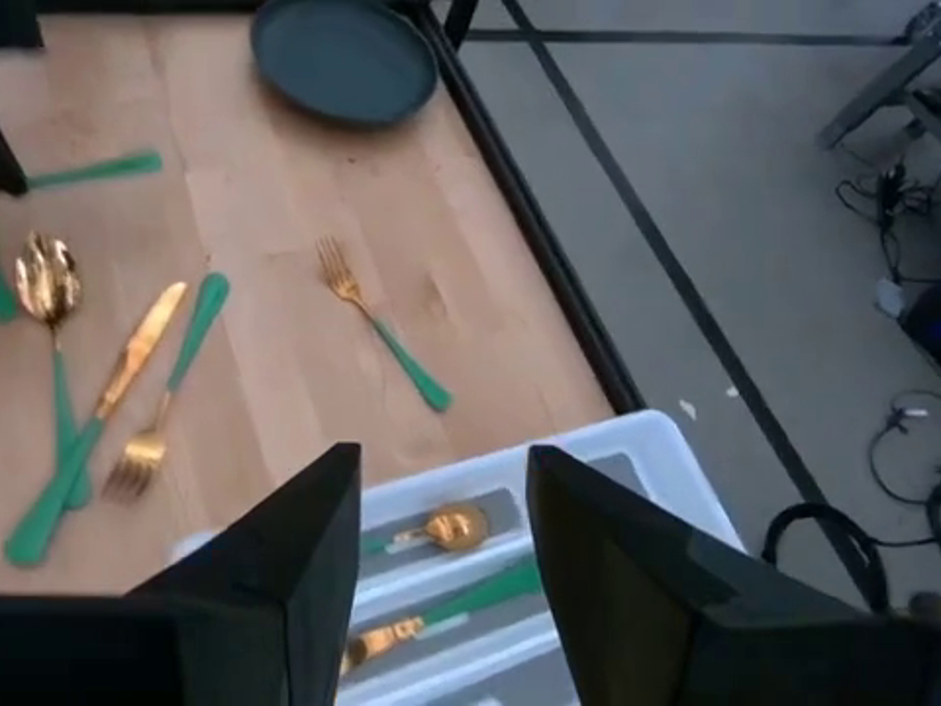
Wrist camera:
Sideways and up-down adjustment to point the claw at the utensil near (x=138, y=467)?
Left: 180 mm / down: 166 mm
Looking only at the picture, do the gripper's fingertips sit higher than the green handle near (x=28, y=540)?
Yes
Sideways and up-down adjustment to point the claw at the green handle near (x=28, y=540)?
Left: 231 mm / down: 186 mm
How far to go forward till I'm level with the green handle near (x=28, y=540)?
~225 mm
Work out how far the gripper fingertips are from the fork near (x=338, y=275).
~448 mm
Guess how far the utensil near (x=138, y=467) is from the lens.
~428 mm
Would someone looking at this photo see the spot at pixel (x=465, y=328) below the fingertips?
No
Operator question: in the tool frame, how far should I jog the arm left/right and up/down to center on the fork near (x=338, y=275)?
Left: 54 mm / down: 72 mm
